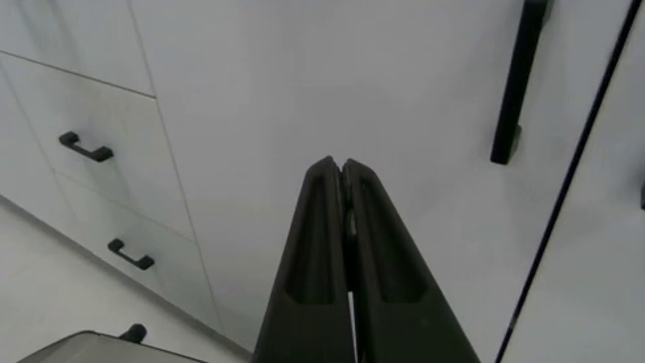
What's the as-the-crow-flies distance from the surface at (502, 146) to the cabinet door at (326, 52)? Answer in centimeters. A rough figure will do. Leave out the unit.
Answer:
14
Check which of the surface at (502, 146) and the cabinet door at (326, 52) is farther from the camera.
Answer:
cabinet door at (326, 52)
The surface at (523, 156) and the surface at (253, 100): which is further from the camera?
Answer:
surface at (253, 100)
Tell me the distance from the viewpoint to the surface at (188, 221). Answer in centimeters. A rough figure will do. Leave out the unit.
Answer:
58
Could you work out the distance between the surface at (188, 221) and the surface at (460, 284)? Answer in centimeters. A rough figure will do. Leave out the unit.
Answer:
36
